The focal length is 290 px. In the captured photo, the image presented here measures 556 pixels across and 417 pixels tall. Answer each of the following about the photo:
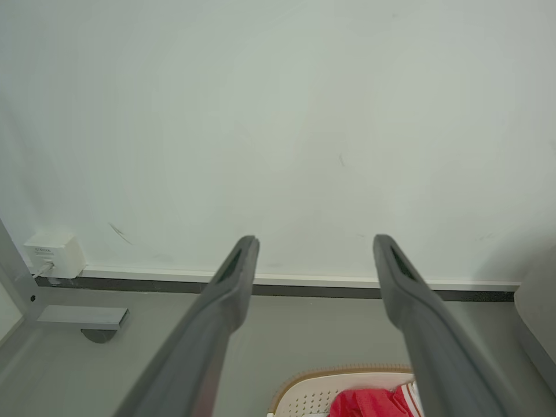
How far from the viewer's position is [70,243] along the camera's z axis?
61.4 centimetres

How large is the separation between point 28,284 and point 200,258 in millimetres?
297

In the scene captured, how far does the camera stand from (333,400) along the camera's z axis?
427 mm

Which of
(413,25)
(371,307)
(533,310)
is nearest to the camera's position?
(413,25)

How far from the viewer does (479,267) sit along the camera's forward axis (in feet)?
2.157

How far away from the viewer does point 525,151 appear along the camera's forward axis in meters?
0.492

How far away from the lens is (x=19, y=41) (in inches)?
17.17

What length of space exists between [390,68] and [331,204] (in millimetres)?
267

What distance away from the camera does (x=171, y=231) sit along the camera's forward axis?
2.027 ft

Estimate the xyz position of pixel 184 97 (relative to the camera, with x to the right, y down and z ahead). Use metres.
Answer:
(-0.152, -0.181, 0.470)

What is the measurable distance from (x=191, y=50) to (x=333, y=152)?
27.8cm

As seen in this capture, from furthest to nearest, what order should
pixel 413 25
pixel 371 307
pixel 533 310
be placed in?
pixel 371 307 → pixel 533 310 → pixel 413 25

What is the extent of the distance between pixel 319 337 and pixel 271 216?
28.1 centimetres

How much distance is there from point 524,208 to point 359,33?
1.690ft

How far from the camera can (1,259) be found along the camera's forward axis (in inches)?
18.85

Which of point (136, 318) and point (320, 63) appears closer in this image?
point (320, 63)

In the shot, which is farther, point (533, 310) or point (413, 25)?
point (533, 310)

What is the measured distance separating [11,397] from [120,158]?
438 millimetres

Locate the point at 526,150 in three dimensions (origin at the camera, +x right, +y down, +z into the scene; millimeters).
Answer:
(478, -112, 491)

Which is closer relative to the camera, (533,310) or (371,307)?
(533,310)

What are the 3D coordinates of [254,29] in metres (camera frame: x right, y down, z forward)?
(-0.035, -0.265, 0.413)

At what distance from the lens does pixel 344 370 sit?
40.9cm

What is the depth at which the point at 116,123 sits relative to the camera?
0.498 metres
